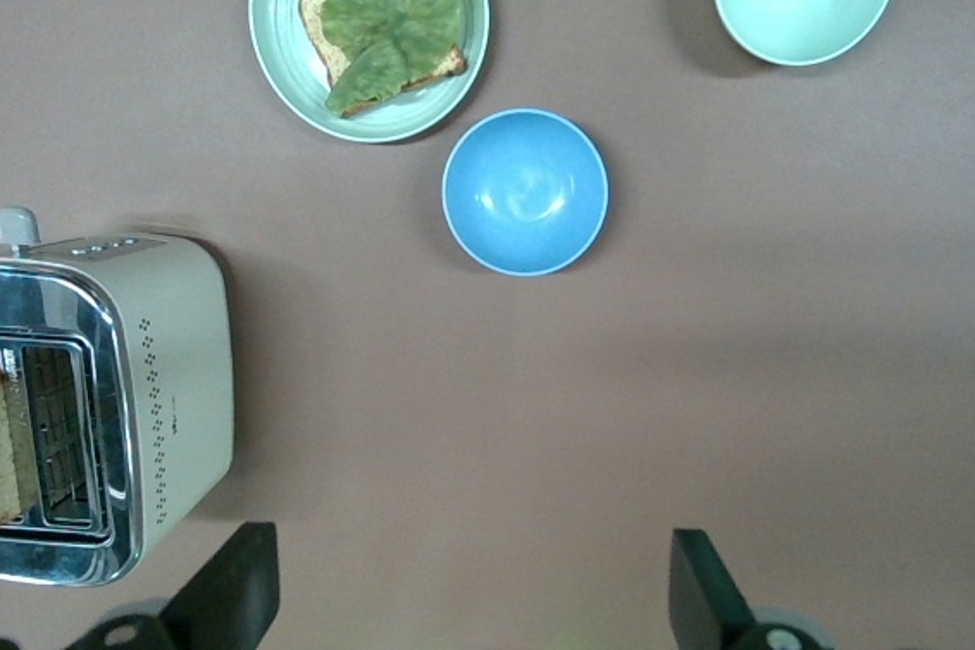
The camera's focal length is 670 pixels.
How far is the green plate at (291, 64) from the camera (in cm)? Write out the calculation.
Real span: about 19.9 cm
Edge pixels: (248, 17), (488, 17)
Span in the image = 488 - 248 = 240 px
Distance from the camera = focal length * real span / span in the image = 670 * 19.9 / 240 = 55.6 cm
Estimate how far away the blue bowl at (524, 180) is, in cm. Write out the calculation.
Real span: about 13.5 cm
Edge pixels: (525, 109), (525, 275)
Span in the image = 275 - 109 = 166 px
Distance from the camera = focal length * real span / span in the image = 670 * 13.5 / 166 = 54.5 cm
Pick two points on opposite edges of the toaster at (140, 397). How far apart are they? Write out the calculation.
Real span: about 17.7 cm
Edge pixels: (7, 397), (231, 397)
Span in the image = 231 - 7 = 224 px
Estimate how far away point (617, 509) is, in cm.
66.4
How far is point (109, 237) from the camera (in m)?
0.62
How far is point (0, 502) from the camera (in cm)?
47.1
